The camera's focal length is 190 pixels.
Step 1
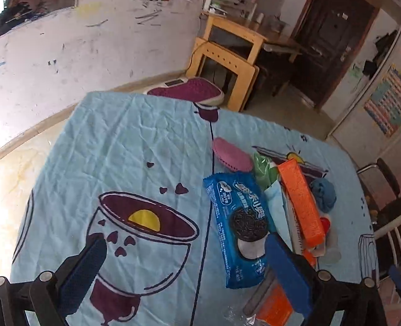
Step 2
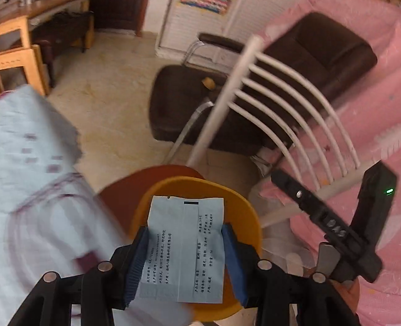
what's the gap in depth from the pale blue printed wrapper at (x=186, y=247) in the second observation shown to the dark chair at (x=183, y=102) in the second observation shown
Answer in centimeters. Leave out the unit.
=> 65.6
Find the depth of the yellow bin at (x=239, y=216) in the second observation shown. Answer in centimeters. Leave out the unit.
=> 35.2
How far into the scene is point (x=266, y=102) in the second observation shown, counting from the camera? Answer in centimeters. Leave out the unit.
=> 71.5
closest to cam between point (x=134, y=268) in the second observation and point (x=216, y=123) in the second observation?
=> point (x=134, y=268) in the second observation
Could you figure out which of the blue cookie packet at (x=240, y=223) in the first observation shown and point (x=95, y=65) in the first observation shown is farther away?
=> point (x=95, y=65) in the first observation shown
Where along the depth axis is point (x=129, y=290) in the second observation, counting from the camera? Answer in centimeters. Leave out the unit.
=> 6.6
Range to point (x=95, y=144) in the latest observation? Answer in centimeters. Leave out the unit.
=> 99.9
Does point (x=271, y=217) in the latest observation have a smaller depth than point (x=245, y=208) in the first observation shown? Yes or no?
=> No.
